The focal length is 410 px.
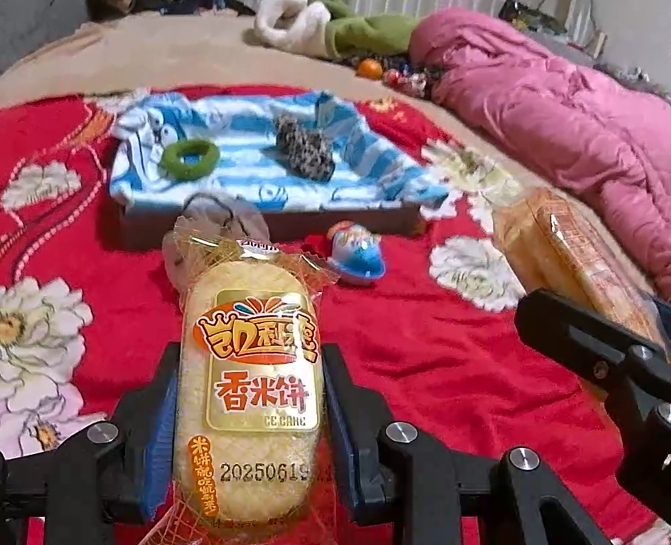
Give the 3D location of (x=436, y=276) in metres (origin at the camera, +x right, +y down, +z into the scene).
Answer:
(0.098, 0.005, 0.394)

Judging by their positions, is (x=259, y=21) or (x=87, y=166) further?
(x=259, y=21)

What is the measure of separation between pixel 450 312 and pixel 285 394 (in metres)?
0.278

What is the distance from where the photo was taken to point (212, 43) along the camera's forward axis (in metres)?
1.029

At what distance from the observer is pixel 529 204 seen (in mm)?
133

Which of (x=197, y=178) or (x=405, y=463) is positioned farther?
(x=197, y=178)

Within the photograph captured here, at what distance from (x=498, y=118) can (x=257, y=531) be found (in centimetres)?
85.4

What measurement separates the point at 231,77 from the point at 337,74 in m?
0.306

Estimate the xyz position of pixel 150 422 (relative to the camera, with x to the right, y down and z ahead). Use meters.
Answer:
(-0.039, 0.034, 0.079)

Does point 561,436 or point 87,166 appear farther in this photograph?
point 87,166

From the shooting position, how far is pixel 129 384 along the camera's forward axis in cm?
23.2

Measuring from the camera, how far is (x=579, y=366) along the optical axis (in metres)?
0.107

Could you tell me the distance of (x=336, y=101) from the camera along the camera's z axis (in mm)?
538

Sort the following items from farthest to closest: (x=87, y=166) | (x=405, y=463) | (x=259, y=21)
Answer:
1. (x=259, y=21)
2. (x=87, y=166)
3. (x=405, y=463)

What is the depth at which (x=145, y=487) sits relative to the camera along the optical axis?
65mm

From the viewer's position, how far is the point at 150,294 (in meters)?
0.298

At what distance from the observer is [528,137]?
72.3 cm

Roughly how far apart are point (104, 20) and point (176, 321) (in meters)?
1.756

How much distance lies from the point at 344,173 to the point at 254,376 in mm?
442

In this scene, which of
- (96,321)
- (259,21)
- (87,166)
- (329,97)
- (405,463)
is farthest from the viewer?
(259,21)

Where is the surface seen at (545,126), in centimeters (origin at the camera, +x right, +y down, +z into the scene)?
(42.5, -27.0, 70.2)

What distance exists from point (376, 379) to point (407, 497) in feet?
0.696

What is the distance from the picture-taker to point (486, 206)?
0.512m
